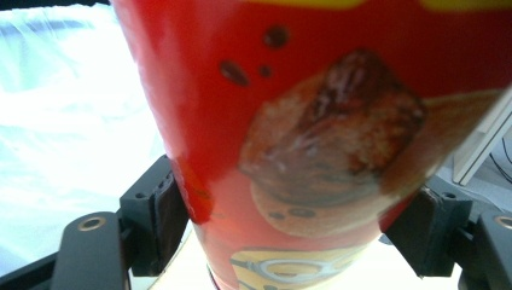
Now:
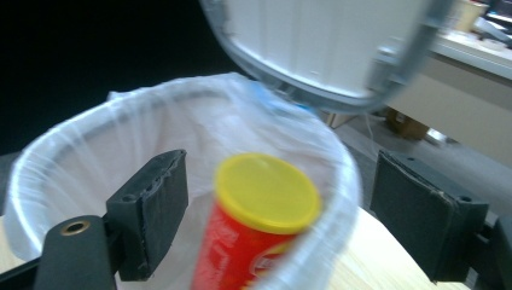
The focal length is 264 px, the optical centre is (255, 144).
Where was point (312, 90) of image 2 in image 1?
out of view
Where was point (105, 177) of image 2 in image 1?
out of view
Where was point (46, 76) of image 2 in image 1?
out of view
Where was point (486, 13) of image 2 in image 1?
out of view
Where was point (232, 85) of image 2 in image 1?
[94, 12]
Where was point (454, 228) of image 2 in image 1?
on the gripper
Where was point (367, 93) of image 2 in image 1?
out of view
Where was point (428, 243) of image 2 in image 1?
on the gripper
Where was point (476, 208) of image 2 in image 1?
on the gripper
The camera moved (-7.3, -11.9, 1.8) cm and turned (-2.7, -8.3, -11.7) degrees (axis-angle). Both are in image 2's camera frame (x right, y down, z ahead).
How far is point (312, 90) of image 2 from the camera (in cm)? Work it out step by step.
Match in image 1: out of view, so can't triangulate
Depth by eye ≈ 23.0 cm
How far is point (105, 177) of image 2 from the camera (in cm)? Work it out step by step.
Match in image 1: out of view, so can't triangulate
Depth by eye ≈ 22.7 cm
